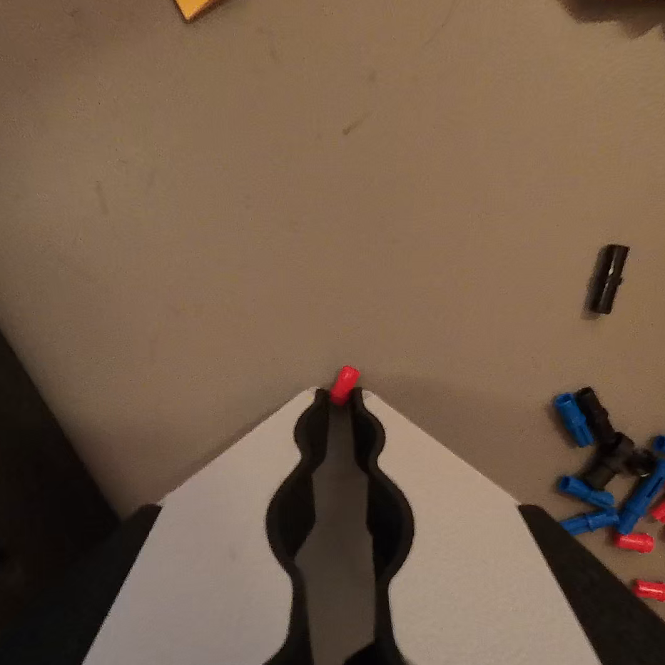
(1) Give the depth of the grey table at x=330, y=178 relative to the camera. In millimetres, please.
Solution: 147 mm
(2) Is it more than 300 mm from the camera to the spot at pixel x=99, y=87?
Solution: no
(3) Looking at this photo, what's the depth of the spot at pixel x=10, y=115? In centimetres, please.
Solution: 15 cm
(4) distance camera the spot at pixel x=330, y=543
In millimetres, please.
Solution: 162 mm
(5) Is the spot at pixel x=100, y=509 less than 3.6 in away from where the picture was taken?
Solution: no
